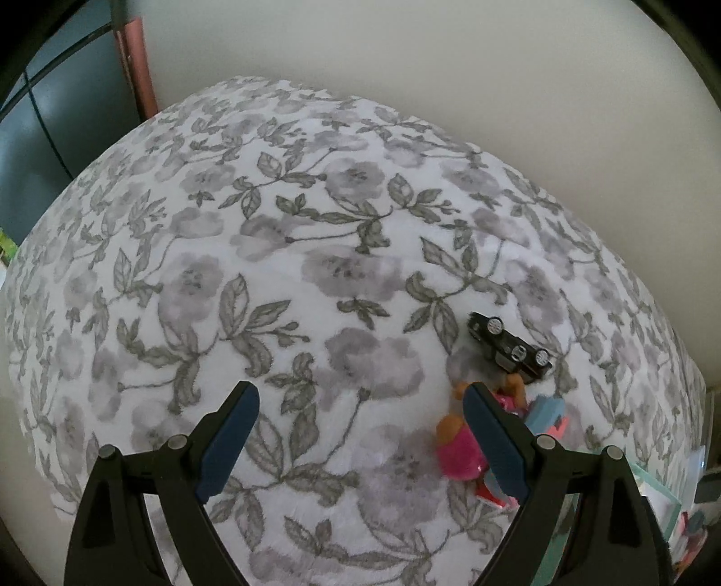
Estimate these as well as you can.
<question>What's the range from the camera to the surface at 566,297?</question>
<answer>Approximately 22.1 cm.</answer>
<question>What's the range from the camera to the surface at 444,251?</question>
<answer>Approximately 22.8 cm.</answer>
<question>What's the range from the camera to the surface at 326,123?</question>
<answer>Approximately 31.0 cm.</answer>
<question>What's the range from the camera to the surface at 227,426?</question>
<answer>Approximately 8.0 cm.</answer>
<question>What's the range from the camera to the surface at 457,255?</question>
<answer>Approximately 22.8 cm.</answer>
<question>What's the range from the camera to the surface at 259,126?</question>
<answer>Approximately 30.5 cm.</answer>
